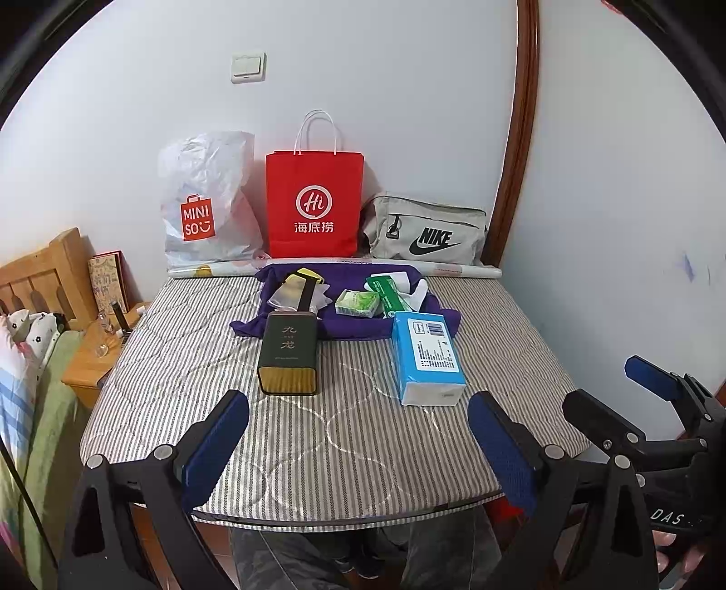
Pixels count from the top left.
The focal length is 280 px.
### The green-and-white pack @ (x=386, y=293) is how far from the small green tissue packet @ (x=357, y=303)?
7 cm

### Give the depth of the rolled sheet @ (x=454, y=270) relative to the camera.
70 cm, roughly.

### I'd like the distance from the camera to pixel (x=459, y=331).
About 54 cm.

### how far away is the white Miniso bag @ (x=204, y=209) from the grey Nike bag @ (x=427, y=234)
Close to 54 cm.

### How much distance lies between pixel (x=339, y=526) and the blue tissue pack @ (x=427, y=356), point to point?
The distance is about 26 cm.

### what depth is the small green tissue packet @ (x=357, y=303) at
I'd estimate 51 cm.

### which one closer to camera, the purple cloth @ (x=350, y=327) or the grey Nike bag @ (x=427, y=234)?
The purple cloth is the nearer one.

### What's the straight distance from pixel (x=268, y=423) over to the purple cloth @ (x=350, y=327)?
I'd say 21 cm.

